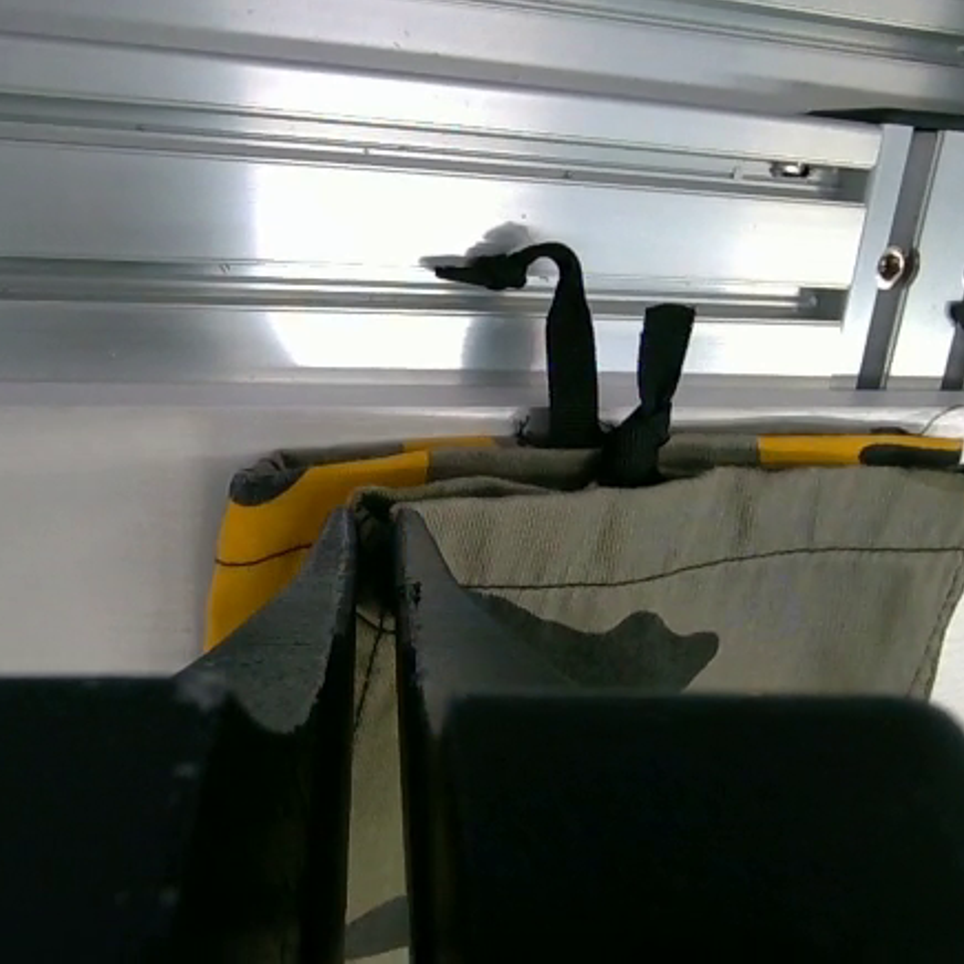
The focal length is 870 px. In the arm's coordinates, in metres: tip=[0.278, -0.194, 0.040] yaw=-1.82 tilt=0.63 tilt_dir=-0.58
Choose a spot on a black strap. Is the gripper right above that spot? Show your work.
Black strap: pixel (573, 394)
Where the gripper would land: (361, 511)
Offset right in the image ~ 0.047 m
Offset up in the image ~ 0.017 m
Image right, in the arm's axes = (cos(yaw), sin(yaw)) = (cos(-1.82), sin(-1.82)) = (-0.247, -0.969)
Image up, in the arm's axes = (-sin(yaw), cos(yaw)) = (0.969, -0.247)
Move = offset right * image right + offset up * image up = 0.047 * (-0.247, -0.969) + 0.017 * (0.969, -0.247) = (0.005, -0.050) m
Target = tip + move = (0.278, -0.194) + (0.005, -0.050) = (0.283, -0.244) m
Length of the move = sqrt(0.005**2 + (-0.050)**2) = 0.050 m
Lined up (within 0.02 m)? 0.050 >= 0.02, so no
